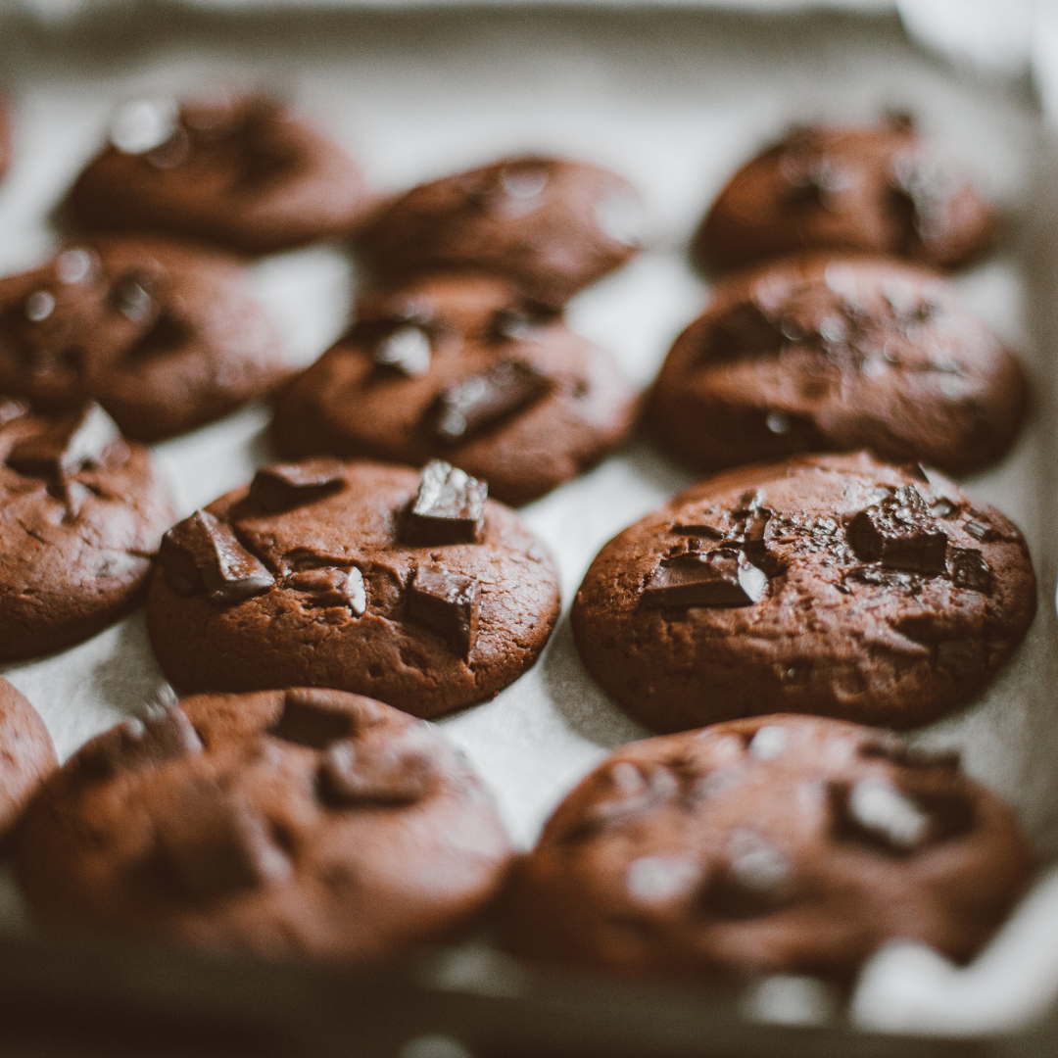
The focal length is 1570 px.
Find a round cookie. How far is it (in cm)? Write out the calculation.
Position in the image: (767, 855)
Endpoints: (513, 876), (1021, 838)
Size in pixels = √((1021 - 513)² + (876 - 838)²) = 509 px
True size ≈ 7.2 cm
Depth = focal length × true size / size in pixels = 1570 × 7.2 / 509 = 22.2 cm
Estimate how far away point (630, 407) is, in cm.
33.0
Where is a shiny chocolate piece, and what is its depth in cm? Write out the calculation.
Position in the image: (705, 581)
Endpoints: (644, 586), (767, 577)
Size in pixels = √((767 - 644)² + (586 - 577)²) = 123 px
True size ≈ 2.1 cm
Depth = focal length × true size / size in pixels = 1570 × 2.1 / 123 = 26.8 cm
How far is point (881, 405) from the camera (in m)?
0.307
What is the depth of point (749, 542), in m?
0.275
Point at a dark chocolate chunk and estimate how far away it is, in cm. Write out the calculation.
Position in the image: (216, 844)
Endpoints: (163, 817), (286, 878)
Size in pixels = √((286 - 163)² + (878 - 817)²) = 137 px
True size ≈ 2.0 cm
Depth = focal length × true size / size in pixels = 1570 × 2.0 / 137 = 22.9 cm
